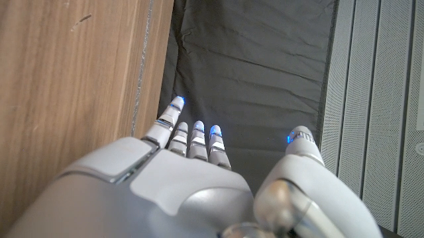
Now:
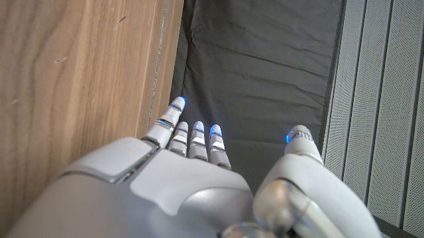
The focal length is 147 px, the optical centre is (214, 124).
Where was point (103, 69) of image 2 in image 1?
[54, 81]
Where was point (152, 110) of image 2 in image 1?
[136, 122]
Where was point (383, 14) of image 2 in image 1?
[371, 21]
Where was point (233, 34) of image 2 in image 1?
[226, 37]
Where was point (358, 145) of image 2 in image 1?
[351, 149]
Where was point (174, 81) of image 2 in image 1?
[163, 87]
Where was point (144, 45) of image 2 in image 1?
[121, 49]
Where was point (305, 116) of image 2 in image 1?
[300, 121]
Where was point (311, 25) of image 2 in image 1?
[304, 30]
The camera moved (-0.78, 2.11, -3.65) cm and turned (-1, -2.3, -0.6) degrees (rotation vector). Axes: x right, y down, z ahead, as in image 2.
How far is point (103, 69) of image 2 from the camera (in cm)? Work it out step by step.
Match in image 1: (54, 81)
Lens distortion: small
Without the rotation = (54, 81) rotated by (1, 2.3, 0.6) degrees = (66, 78)
Disparity in x = 66 - 103 = -37 px
Pixels from centre = 66 - 214 = -148 px
Depth = (focal length * move right - pixels from centre * move ahead) / disparity = (147 * (-0.78) - (-148) * (-3.65)) / (-37) = (-114.66 - 540.2) / (-37) = -654.86 / (-37) = 17.7 cm
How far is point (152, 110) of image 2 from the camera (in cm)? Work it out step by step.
Match in image 1: (136, 122)
Lens distortion: small
Without the rotation = (136, 122) rotated by (1, 2.3, 0.6) degrees = (143, 119)
Disparity in x = 143 - 152 = -9 px, too small to triangulate
Estimated depth ≈ 41.0 cm
